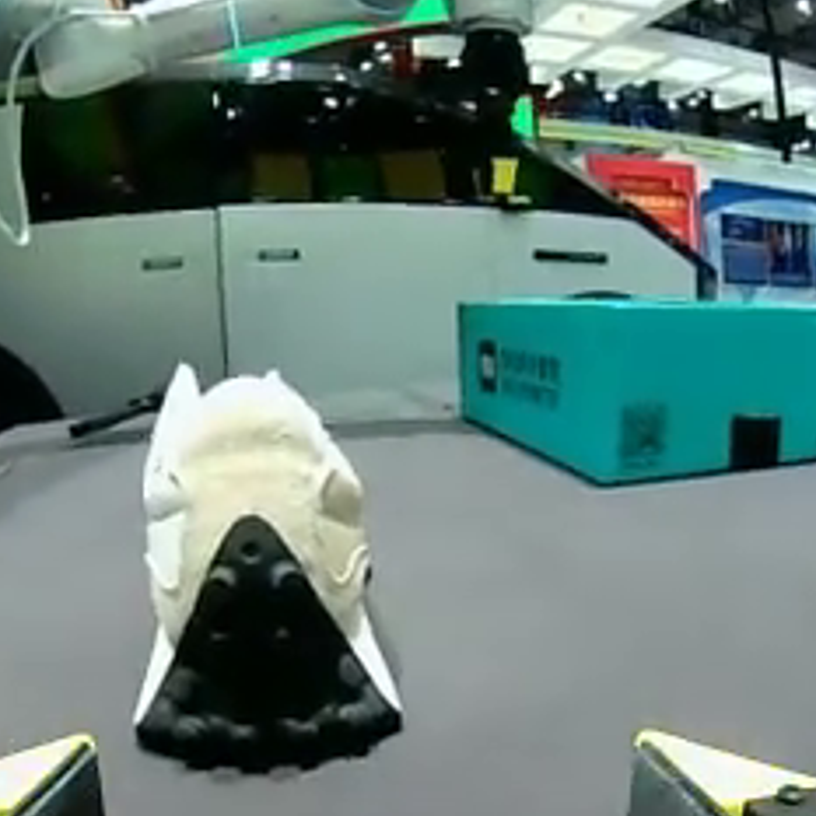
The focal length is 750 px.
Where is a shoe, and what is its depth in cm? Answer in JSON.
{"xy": [267, 674], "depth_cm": 22.6}
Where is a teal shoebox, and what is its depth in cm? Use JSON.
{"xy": [635, 393], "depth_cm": 54.1}
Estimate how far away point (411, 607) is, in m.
0.358
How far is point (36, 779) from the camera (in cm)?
9.5
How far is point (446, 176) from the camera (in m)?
2.792
